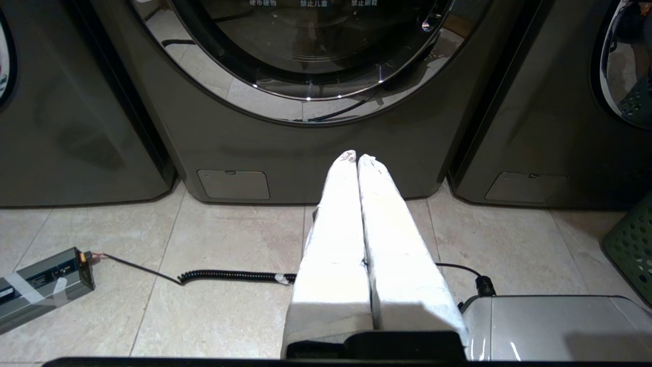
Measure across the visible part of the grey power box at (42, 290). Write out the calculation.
Real size: about 10.7 cm
Edge pixels: (31, 265), (52, 309)
Size in the image = sqrt((52 - 31)^2 + (309 - 265)^2) = 49 px
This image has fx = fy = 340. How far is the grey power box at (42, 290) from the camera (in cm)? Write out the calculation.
Distance from the camera = focal length * real size / size in the image = 340 * 10.7 / 49 = 74.2 cm
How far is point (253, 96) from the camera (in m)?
0.60
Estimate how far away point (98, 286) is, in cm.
75.0
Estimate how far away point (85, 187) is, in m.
0.81
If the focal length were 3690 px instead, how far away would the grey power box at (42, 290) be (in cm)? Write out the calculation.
Distance from the camera = focal length * real size / size in the image = 3690 * 10.7 / 49 = 805.8 cm
